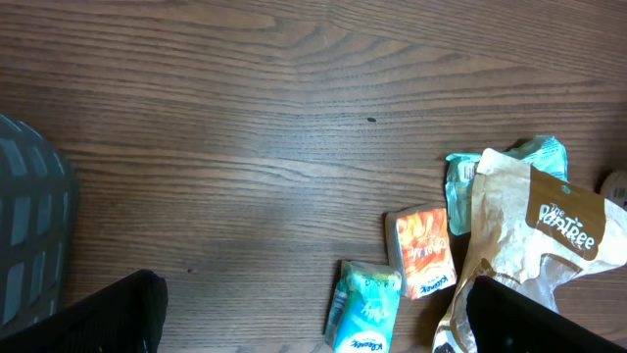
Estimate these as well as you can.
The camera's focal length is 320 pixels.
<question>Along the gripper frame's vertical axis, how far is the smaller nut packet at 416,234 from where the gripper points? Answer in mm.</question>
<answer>Down by 95 mm.</answer>
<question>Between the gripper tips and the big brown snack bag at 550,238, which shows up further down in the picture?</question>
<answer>The gripper tips.</answer>
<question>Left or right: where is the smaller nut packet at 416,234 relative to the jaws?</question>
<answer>Right.</answer>
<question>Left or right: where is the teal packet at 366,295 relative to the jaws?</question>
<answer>Right.</answer>
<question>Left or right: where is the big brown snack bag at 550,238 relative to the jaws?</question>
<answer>Right.</answer>
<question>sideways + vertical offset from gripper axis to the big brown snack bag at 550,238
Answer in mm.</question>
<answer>Right by 192 mm and down by 86 mm.</answer>
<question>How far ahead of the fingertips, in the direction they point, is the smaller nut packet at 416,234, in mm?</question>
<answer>157 mm.</answer>
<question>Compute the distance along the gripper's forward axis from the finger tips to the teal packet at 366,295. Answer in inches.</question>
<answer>4.7 in.</answer>
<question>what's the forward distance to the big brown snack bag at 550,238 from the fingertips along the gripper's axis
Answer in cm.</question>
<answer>13.9 cm.</answer>
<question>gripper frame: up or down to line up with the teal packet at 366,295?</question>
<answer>Down.</answer>
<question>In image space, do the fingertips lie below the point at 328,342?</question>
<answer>No.</answer>
